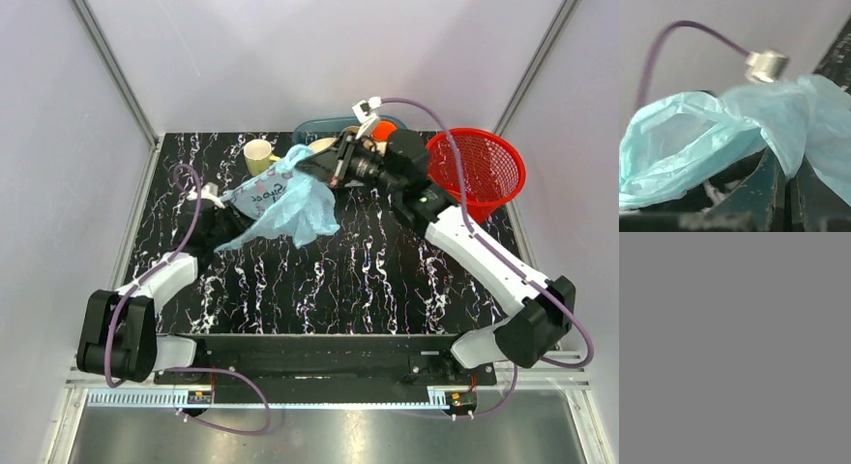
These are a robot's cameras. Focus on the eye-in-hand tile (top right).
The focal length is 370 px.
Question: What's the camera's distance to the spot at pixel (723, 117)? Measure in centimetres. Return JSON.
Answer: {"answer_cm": 13}

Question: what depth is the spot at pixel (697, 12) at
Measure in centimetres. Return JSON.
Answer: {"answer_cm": 72}

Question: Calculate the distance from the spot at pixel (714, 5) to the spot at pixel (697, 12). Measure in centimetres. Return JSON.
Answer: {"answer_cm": 4}

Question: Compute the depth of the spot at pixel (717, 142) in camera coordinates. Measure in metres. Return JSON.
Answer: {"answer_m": 0.13}

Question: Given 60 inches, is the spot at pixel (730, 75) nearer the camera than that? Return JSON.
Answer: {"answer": true}

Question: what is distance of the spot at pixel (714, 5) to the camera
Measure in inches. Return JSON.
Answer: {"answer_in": 28}

